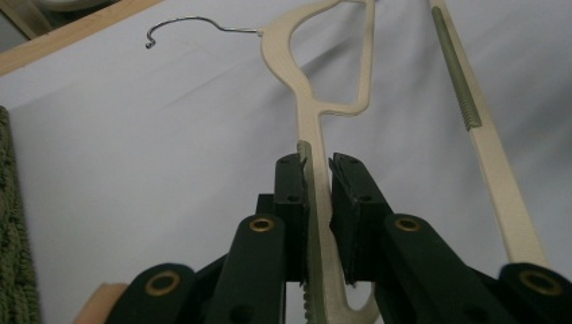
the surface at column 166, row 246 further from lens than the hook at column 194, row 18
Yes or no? no
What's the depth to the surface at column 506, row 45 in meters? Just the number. 0.241
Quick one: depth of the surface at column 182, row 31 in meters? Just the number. 0.309
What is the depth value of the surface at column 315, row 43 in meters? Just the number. 0.271
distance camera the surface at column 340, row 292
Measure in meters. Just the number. 0.077
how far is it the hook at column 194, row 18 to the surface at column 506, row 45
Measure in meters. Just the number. 0.301
